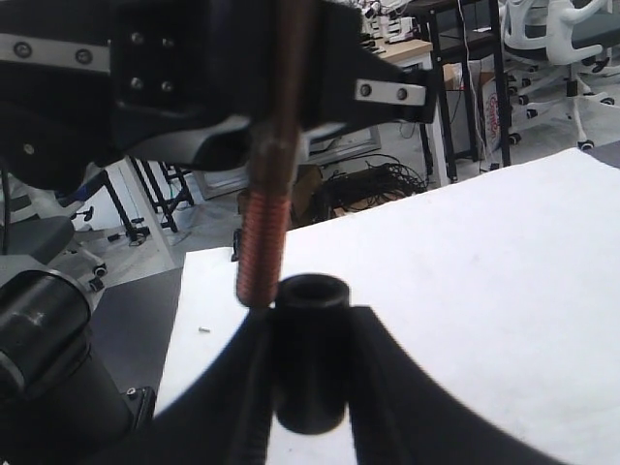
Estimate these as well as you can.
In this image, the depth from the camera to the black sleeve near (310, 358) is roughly 11 centimeters.
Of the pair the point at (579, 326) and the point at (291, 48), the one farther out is the point at (579, 326).
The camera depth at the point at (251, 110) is 8 centimeters.
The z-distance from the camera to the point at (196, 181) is 290 centimeters.
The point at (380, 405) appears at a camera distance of 8 centimeters.
